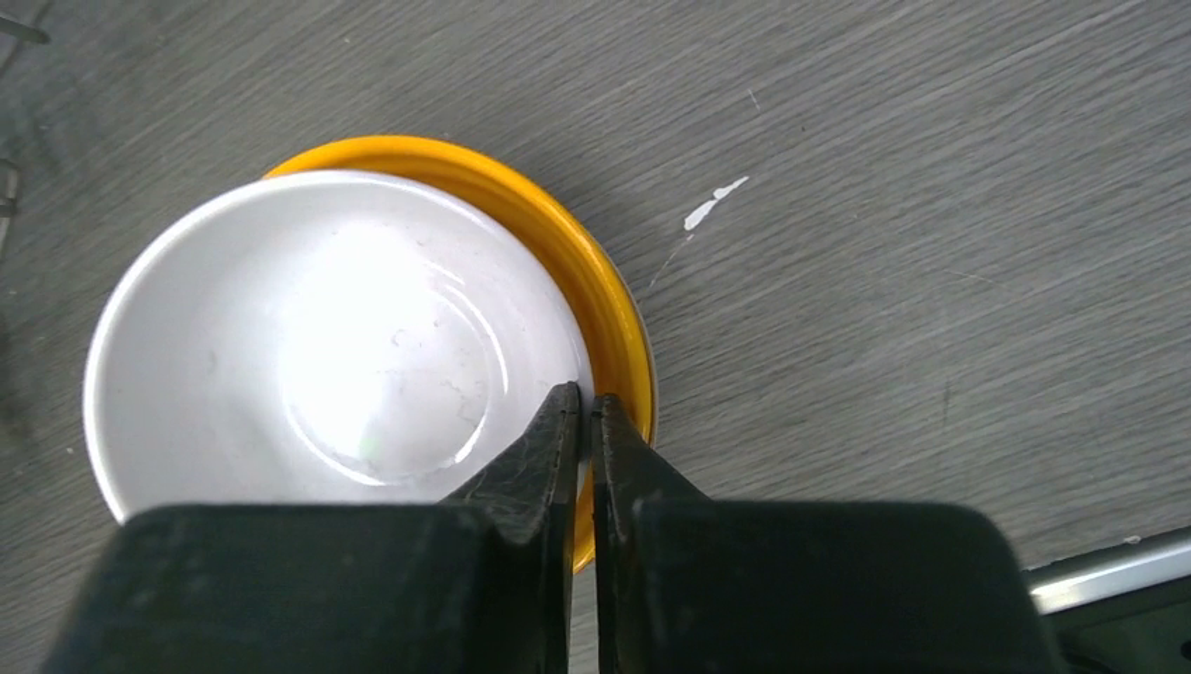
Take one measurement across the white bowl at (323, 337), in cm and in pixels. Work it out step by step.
Actual size ≈ 11.0 cm
Edge pixels: (89, 355), (576, 323)
Size in pixels = √((576 - 89)² + (355 - 323)²) = 488 px
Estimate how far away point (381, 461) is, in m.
0.176
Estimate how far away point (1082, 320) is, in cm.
18.8
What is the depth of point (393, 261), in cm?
16.3
